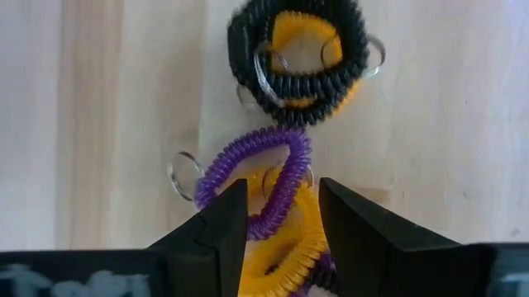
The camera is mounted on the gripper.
With respect to the gripper's fingertips, which is farther: the orange keychain located at 284,242 or the black keychain located at 302,78?
1. the orange keychain
2. the black keychain
Answer:
2
Which direction on screen, down or up, brings the black keychain located at 302,78 to the purple keychain located at 264,178?
1. up
2. down
Answer:
2
